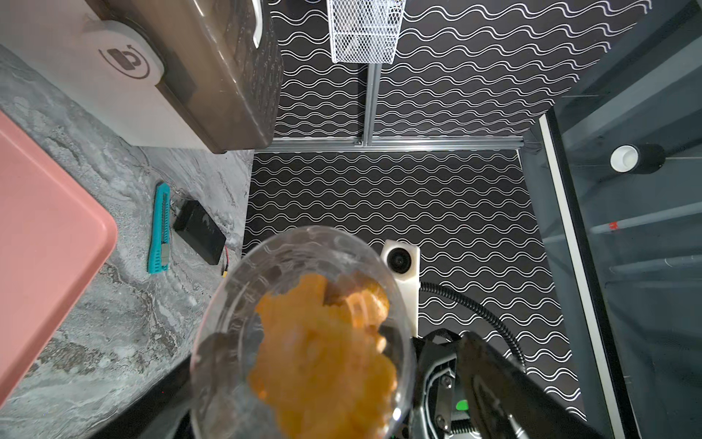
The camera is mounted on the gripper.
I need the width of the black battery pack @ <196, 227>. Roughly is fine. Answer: Something like 6 centimeters.
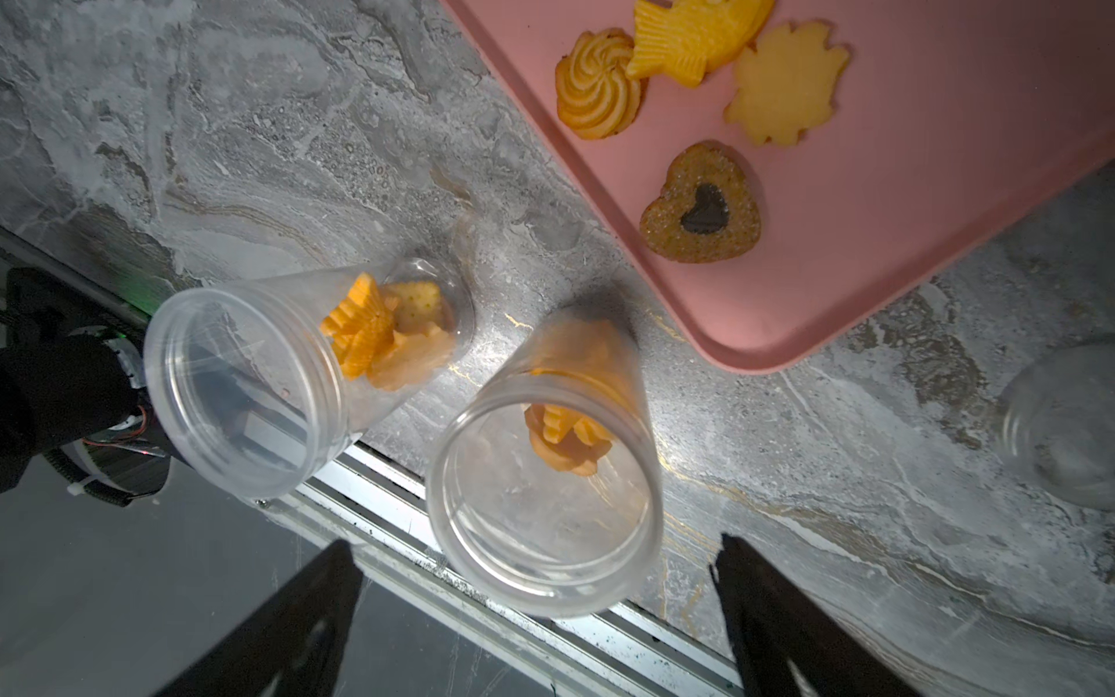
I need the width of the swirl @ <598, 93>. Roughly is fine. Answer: Something like 4 centimeters.
